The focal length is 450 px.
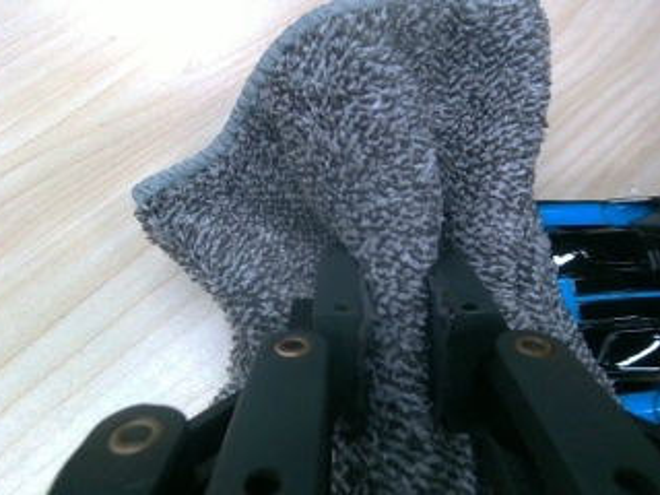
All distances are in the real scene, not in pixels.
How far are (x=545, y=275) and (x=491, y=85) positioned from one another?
41mm

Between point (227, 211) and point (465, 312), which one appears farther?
point (227, 211)

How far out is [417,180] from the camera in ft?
0.277

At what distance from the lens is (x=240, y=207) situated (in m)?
0.101

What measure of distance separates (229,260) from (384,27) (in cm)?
5.7

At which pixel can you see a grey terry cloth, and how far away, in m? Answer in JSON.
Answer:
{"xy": [390, 155], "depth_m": 0.084}

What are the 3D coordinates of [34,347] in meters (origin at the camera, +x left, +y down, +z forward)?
(0.089, 0.030, 0.136)

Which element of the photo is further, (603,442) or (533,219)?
(533,219)

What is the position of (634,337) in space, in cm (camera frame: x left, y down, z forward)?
(-7.4, 2.2, 10.7)

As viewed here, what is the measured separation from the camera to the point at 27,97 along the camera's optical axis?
0.163 metres

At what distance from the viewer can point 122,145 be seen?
0.158m

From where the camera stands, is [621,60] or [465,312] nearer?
[465,312]

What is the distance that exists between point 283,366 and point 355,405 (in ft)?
0.058

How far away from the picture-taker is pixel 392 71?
0.084 m

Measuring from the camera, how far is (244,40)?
172mm

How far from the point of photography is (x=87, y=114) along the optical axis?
161mm

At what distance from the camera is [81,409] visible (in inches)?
5.15

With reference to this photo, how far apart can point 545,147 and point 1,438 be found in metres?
0.196
